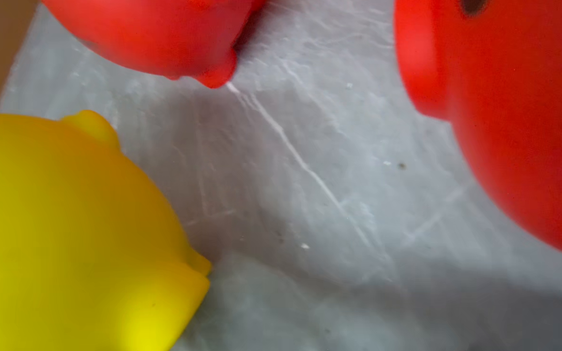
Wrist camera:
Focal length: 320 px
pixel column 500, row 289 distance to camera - 9.0 cm.
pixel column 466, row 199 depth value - 10.3 cm.
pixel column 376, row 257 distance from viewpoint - 11.5 cm.
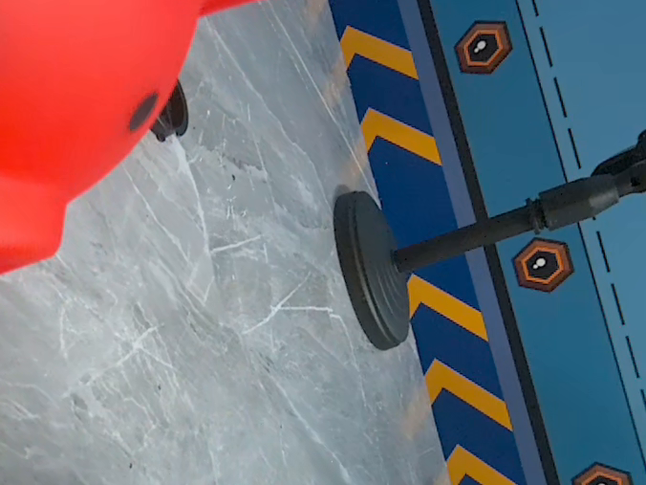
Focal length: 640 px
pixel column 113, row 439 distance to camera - 18.4 cm.
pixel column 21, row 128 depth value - 8.0 cm.
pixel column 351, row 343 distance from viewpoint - 43.6 cm.
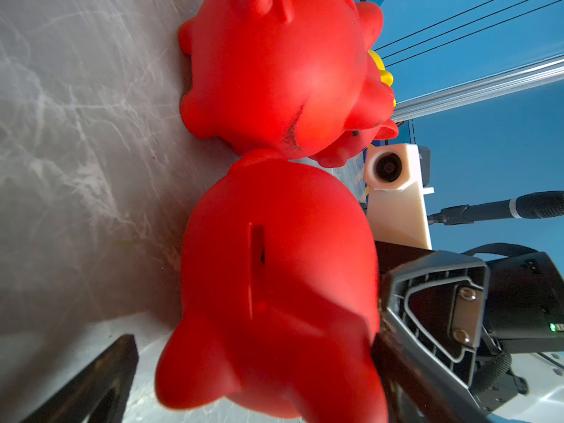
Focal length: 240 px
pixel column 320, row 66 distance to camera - 11.8 cm.
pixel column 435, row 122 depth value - 83.7 cm.
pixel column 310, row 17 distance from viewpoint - 10.9 cm.
